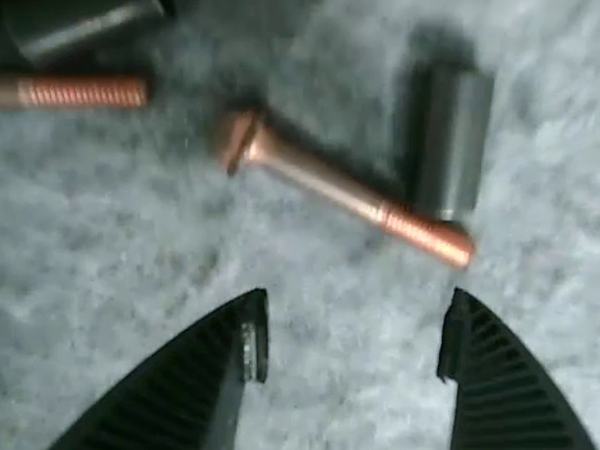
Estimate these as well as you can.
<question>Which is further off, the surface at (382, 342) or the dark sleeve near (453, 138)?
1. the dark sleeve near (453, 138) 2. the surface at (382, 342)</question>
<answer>2.</answer>
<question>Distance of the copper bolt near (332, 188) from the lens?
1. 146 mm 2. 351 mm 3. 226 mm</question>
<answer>1.</answer>
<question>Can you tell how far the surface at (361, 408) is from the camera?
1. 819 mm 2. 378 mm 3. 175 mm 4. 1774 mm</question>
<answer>3.</answer>
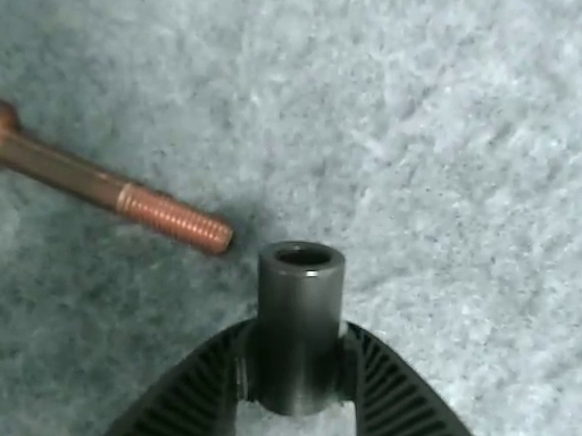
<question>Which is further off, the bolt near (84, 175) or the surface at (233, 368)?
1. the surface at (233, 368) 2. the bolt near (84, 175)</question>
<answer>2.</answer>
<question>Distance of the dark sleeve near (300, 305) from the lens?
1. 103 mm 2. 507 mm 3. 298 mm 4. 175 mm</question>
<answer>1.</answer>
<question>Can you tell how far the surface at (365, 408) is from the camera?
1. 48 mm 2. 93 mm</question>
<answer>2.</answer>
